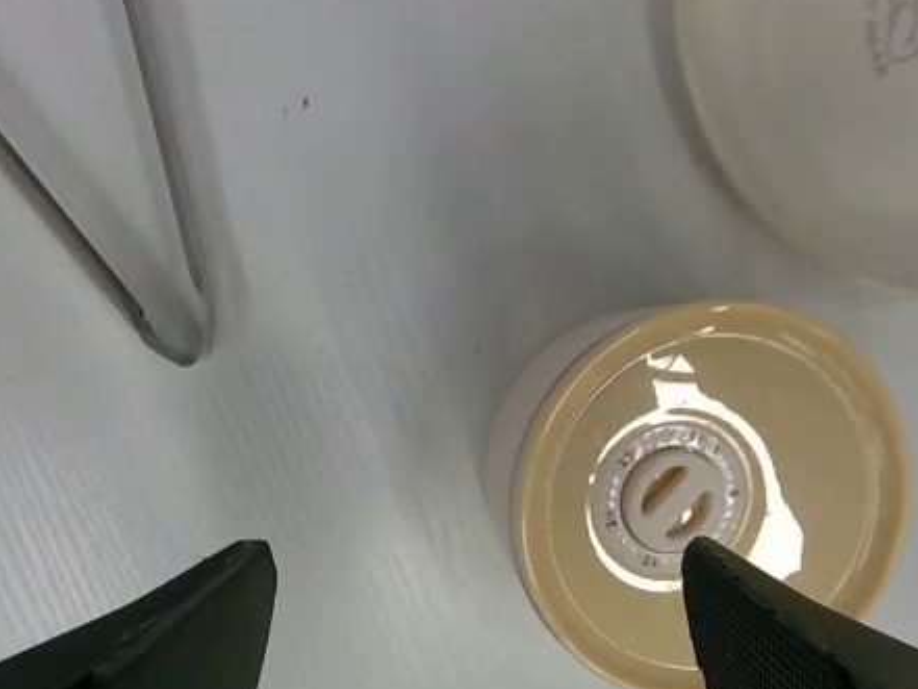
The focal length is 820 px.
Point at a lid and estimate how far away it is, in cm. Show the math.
Pixel: (731, 423)
Edge pixels: (527, 585), (886, 392)
Size in pixels = √((886 − 527)² + (585 − 392)²) = 408 px
Real size ≈ 11.4 cm
Depth = focal length × real size ÷ size in pixels = 820 × 11.4 ÷ 408 = 22.9 cm
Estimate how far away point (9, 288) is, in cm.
25.9
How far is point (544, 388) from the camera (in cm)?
23.0
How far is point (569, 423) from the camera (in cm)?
21.8
